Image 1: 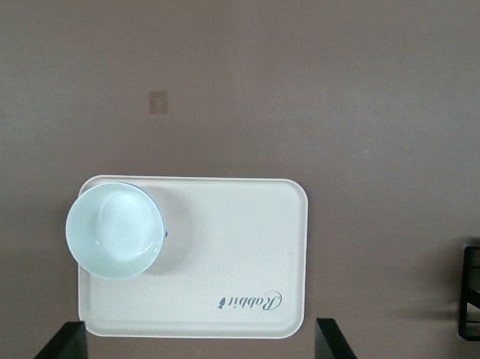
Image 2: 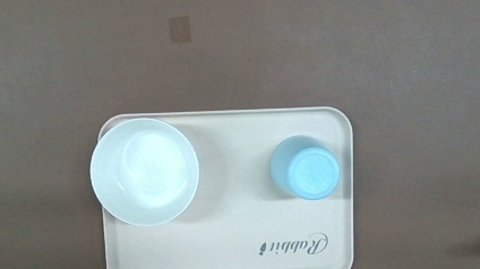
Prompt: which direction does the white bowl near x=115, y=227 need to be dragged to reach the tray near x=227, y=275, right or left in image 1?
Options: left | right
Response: right

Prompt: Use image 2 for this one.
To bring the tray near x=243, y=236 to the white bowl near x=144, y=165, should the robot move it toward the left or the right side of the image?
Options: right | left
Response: left

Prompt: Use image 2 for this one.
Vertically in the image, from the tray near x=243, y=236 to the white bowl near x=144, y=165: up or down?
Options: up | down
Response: up

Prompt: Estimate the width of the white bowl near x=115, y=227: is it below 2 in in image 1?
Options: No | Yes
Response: No

